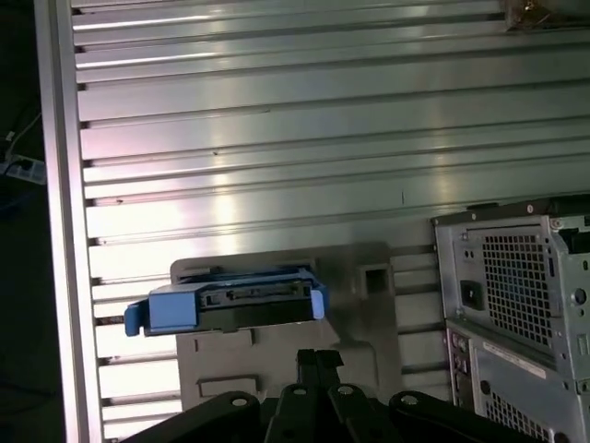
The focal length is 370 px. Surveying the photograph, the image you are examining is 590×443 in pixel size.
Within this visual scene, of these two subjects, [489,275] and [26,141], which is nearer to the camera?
[489,275]

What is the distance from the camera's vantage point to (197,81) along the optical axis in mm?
374

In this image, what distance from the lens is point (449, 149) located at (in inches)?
14.88

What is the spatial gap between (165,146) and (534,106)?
1.270 feet

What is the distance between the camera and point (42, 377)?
116.0cm

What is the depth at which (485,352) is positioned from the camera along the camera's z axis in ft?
0.954

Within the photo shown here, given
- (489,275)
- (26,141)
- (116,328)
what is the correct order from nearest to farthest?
(489,275) → (116,328) → (26,141)

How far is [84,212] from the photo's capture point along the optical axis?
0.368m

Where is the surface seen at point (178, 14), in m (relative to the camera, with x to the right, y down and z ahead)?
(-0.120, -0.221, 0.377)

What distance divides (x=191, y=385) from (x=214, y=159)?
224mm

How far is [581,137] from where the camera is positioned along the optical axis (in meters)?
0.381

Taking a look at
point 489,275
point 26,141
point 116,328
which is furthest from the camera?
point 26,141

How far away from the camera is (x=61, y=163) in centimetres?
36.8

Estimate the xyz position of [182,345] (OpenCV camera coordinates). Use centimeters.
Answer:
(-10.7, 11.5, 35.4)

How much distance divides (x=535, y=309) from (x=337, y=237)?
17.8 cm

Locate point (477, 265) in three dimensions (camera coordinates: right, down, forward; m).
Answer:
(0.160, 0.034, 0.318)

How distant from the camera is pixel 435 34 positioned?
38.1 cm

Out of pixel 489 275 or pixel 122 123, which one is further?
pixel 122 123

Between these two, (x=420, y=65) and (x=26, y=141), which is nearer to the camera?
(x=420, y=65)

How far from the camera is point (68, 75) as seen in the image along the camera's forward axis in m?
0.369

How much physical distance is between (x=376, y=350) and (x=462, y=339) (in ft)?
0.262

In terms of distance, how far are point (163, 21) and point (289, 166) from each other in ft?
0.657

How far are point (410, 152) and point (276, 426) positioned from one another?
1.108ft
